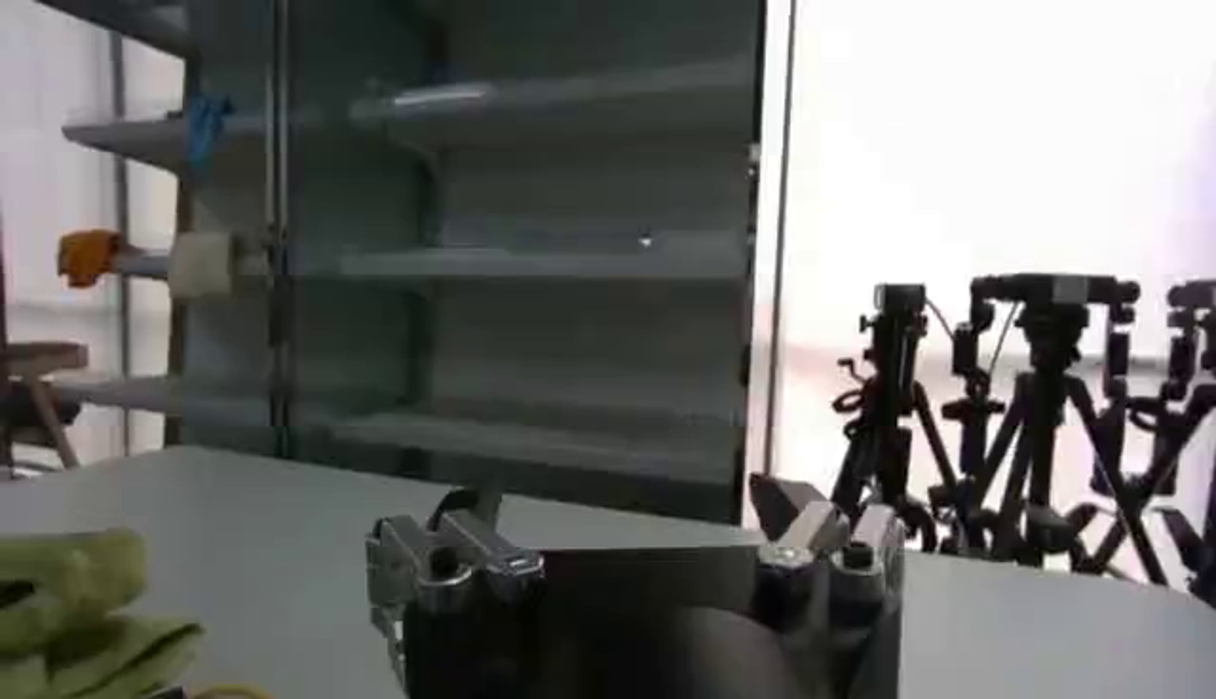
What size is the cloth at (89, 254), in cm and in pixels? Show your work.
Physical size ≈ 14.7 cm
Opposite edges: (89, 230), (89, 287)
Apparent size = 287 − 230 = 57 px
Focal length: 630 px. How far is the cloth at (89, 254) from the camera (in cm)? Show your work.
Depth = focal length × physical size ÷ apparent size = 630 × 14.7 ÷ 57 = 162.5 cm
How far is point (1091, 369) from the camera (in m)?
1.248
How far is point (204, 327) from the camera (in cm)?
197.8
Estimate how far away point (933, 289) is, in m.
1.475
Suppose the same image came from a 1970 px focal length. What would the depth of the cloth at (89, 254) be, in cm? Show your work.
Depth = focal length × physical size ÷ apparent size = 1970 × 14.7 ÷ 57 = 508.1 cm
